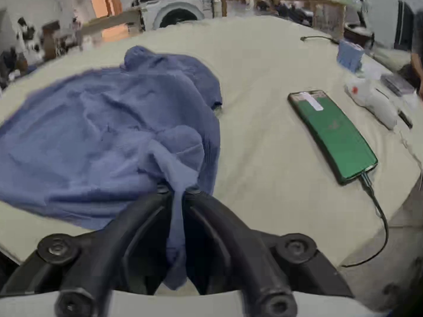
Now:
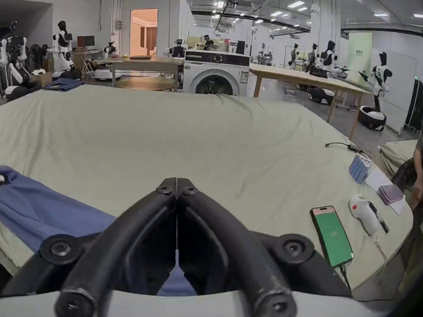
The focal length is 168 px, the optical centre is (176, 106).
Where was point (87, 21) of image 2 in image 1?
[46, 9]
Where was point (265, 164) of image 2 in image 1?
[218, 62]
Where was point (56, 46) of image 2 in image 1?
[22, 44]
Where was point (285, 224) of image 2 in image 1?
[247, 125]
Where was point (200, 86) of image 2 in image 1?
[163, 25]
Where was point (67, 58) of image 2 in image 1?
[37, 51]
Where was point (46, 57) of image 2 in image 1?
[18, 59]
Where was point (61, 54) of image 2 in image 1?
[30, 49]
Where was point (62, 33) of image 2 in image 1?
[24, 29]
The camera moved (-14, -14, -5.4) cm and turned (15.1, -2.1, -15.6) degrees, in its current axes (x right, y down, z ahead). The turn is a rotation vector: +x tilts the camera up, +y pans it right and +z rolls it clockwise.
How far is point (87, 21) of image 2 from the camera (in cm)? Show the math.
In image 1: (46, 9)
Lens distortion: too large to triangulate
Depth ≈ 494.0 cm
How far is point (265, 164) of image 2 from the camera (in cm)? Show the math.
In image 1: (218, 62)
Lens distortion: too large to triangulate
Depth ≈ 42.1 cm
